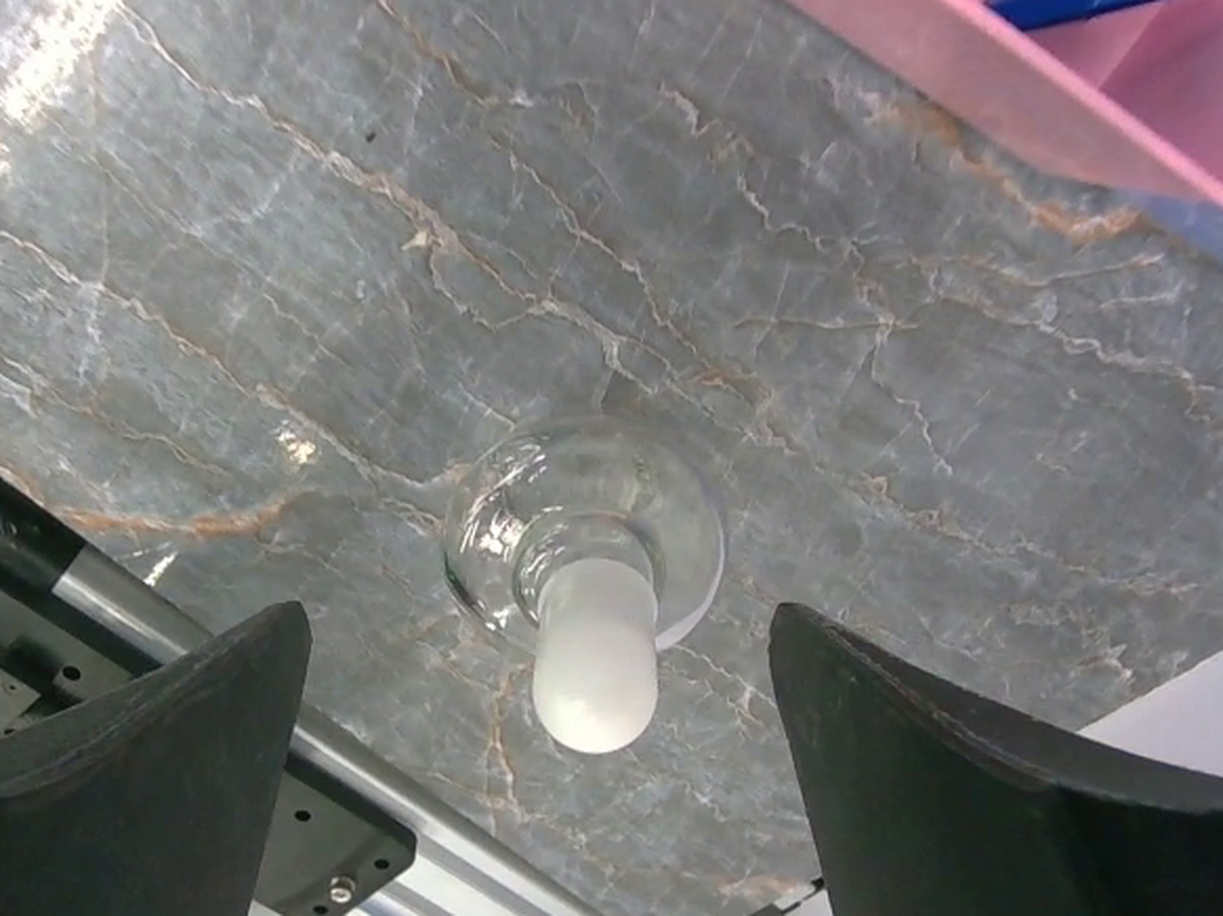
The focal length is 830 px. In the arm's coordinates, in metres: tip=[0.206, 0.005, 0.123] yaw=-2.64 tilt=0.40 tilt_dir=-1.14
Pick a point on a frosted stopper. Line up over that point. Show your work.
Frosted stopper: pixel (595, 681)
Going straight down, the gripper lands at: (525, 405)
Gap right in the image ≈ 0.013 m
Gap up in the image ≈ -0.022 m
Image right, in the arm's axes = (cos(yaw), sin(yaw)) = (cos(-2.64), sin(-2.64)) = (-0.877, -0.481)
Image up, in the arm's axes = (-sin(yaw), cos(yaw)) = (0.481, -0.877)
Move = gap right * image right + gap up * image up = 0.013 * (-0.877, -0.481) + (-0.022) * (0.481, -0.877) = (-0.022, 0.013) m
Goal = tip + move = (0.206, 0.005) + (-0.022, 0.013) = (0.184, 0.018) m
Length of the move = sqrt((-0.022)^2 + 0.013^2) = 0.026 m
Lined up to begin with (within 0.02 m)? 0.026 >= 0.02, so no
